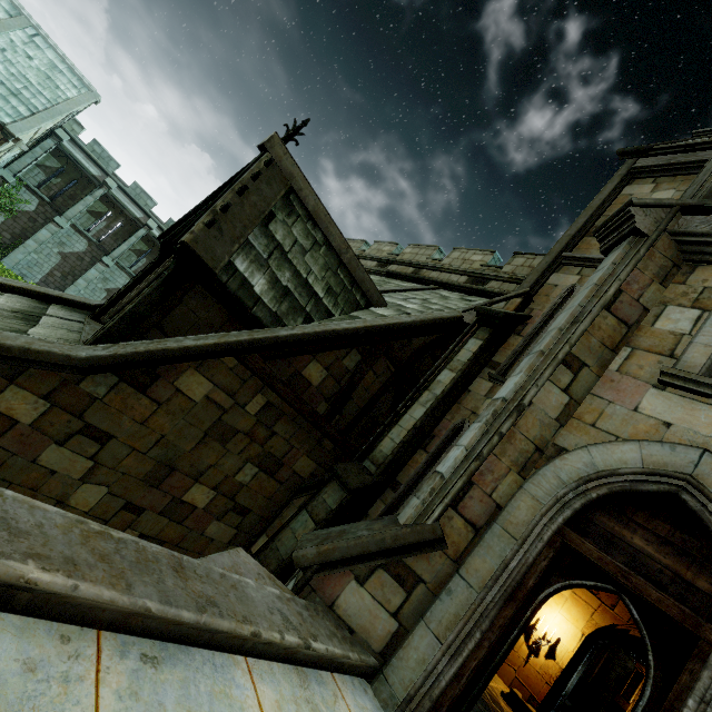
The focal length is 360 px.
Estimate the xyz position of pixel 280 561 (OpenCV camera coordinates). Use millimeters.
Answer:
(-1432, 3914, 6789)

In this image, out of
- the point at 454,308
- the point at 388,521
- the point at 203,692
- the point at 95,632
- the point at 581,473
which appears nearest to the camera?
the point at 95,632

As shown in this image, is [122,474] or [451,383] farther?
[451,383]

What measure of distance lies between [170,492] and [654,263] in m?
9.14

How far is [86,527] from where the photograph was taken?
2.45 meters

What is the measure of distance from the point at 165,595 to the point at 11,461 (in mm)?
4731

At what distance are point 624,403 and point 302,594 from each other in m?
4.73

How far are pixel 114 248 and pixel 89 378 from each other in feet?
95.9

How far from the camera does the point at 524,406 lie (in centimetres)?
480

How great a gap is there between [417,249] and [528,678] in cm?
1557

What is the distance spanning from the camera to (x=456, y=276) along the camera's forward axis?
14250 millimetres

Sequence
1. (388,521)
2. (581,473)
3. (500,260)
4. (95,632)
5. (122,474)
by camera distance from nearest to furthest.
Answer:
(95,632) → (581,473) → (388,521) → (122,474) → (500,260)

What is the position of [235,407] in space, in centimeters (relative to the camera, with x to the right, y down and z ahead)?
(-238, 102, 701)

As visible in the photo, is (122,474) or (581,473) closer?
(581,473)

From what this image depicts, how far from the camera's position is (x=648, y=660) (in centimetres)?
324

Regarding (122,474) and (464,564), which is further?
(122,474)

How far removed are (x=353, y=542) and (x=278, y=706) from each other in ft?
5.66

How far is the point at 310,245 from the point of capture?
8570 millimetres

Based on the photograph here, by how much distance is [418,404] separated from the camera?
318 inches

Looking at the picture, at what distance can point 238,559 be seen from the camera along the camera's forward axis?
12.2 feet

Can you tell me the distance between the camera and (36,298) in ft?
25.8

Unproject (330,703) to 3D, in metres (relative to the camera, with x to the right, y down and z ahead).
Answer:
(-0.23, 3.23, 3.31)

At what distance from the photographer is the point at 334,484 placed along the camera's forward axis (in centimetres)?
749
